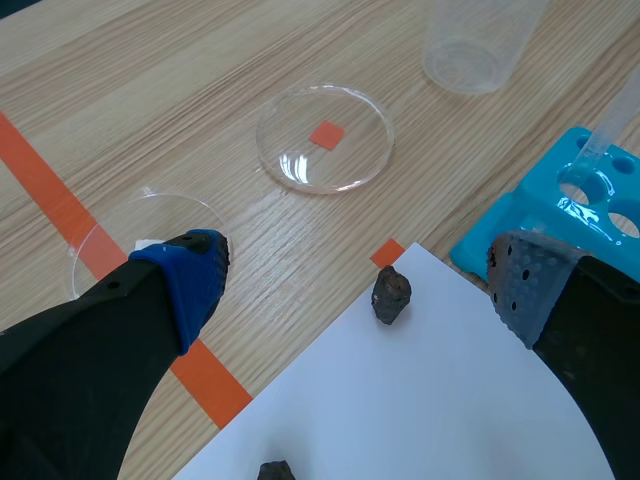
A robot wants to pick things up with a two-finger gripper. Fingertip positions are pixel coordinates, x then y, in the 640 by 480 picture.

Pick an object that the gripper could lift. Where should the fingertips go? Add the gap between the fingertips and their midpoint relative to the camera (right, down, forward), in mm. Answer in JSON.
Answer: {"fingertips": [[352, 287], [427, 314]], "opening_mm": 41, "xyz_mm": [34, 28, 205]}

